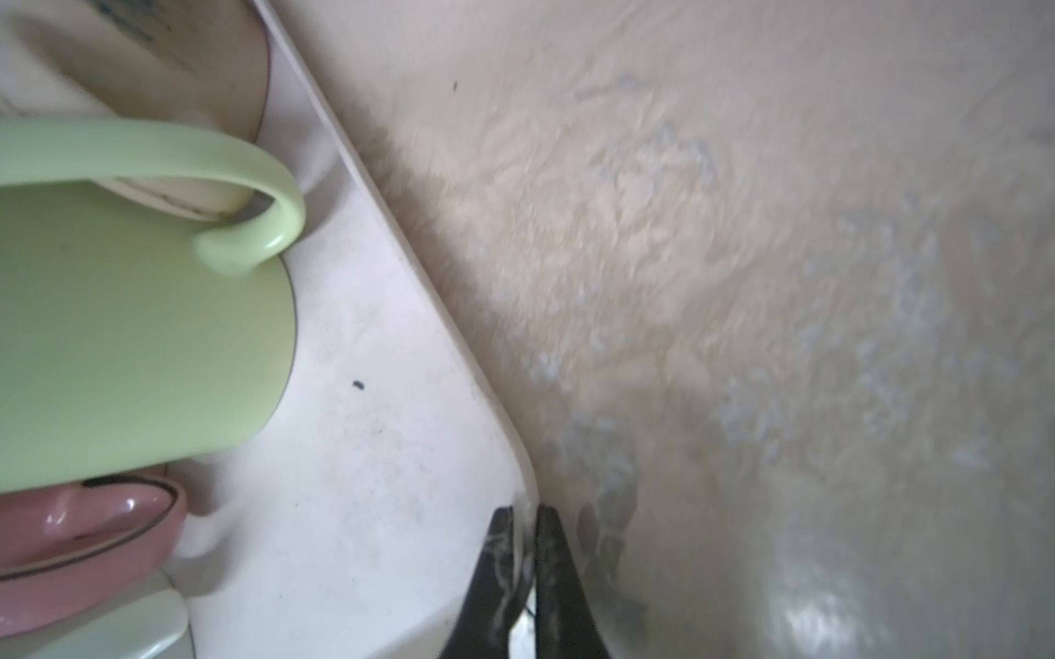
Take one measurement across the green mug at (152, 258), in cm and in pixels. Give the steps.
True size ≈ 8.7 cm
Edges: (152, 121), (152, 463)
Size in the image = 463 − 121 = 342 px
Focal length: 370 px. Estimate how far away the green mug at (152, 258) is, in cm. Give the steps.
Distance from the camera = focal length × true size / size in the image = 370 × 8.7 / 342 = 9.4 cm
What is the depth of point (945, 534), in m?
0.075
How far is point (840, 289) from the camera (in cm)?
8.3
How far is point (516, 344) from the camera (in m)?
0.107
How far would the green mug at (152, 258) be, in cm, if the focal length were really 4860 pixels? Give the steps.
Distance from the camera = focal length × true size / size in the image = 4860 × 8.7 / 342 = 123.6 cm
